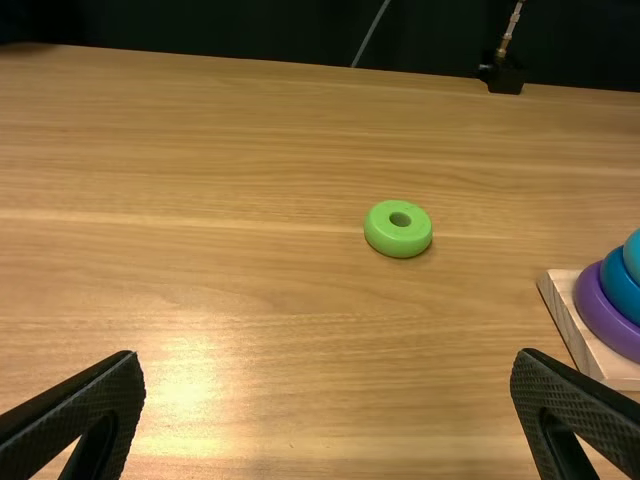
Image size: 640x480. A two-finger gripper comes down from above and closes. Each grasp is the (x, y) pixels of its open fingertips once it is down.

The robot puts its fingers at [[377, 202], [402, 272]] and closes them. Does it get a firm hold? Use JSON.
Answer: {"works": true}

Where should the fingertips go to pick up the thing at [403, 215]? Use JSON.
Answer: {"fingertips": [[351, 221], [442, 247]]}

